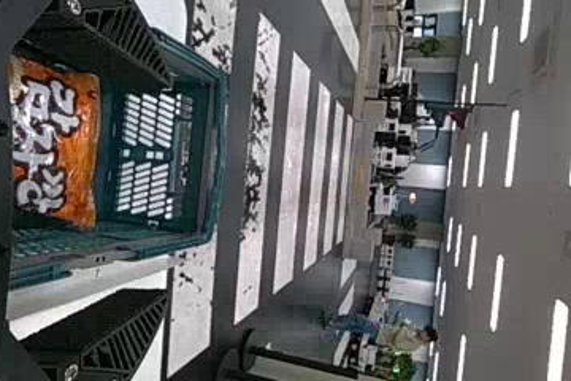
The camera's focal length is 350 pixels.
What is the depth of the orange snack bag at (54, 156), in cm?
32.8
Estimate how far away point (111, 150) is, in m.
0.45
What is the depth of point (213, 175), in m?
0.41
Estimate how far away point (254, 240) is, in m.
2.71
